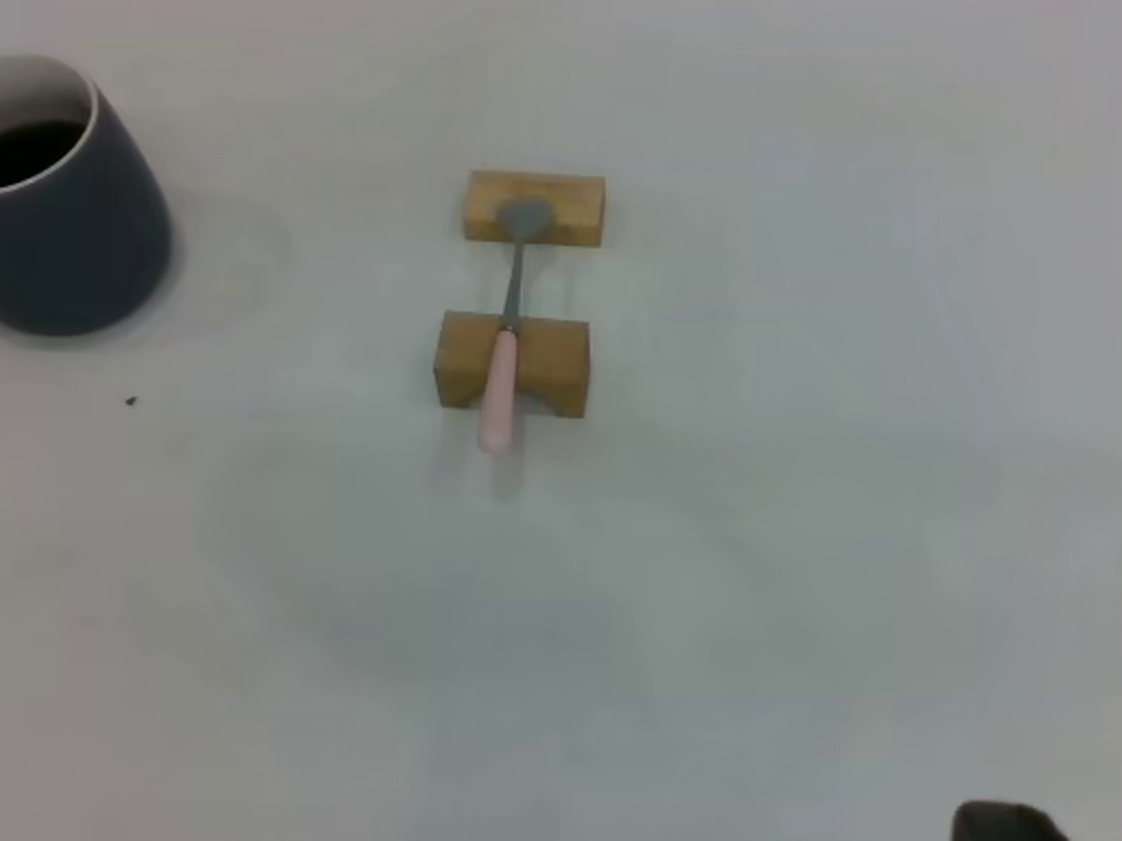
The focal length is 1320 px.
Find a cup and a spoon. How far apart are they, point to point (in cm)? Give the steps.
Cup: at (49, 229), depth ~ 50.6 cm
Spoon: at (499, 393), depth ~ 51.1 cm
Difference in the image plane ~ 18.0 cm
Depth difference = 51.1 - 50.6 = 0.5 cm
Total distance = sqrt(difference in the image plane**2 + depth difference**2) = sqrt(18.0**2 + 0.5**2) = 18.0 cm
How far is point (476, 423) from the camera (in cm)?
54.7
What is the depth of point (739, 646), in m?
0.499
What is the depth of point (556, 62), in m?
0.652
